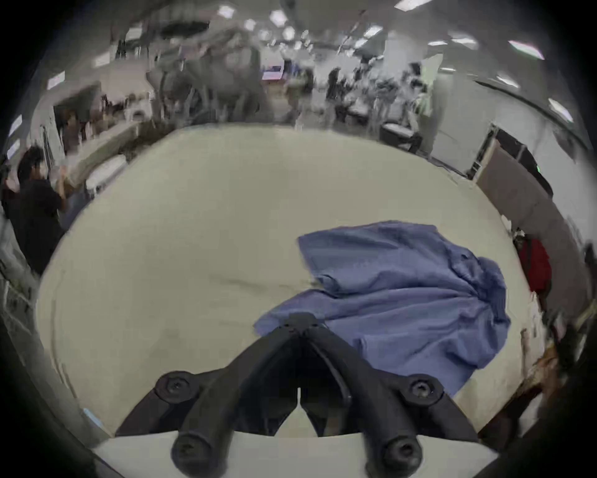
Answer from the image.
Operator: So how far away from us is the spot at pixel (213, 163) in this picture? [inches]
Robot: Roughly 18 in.
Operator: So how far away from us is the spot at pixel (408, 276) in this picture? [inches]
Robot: Roughly 10 in.
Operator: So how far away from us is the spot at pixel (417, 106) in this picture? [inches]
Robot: Roughly 73 in.
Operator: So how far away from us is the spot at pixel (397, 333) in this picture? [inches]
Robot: Roughly 8 in.
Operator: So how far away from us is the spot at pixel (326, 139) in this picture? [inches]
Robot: Roughly 26 in.
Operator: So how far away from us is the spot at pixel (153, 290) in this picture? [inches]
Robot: Roughly 8 in.
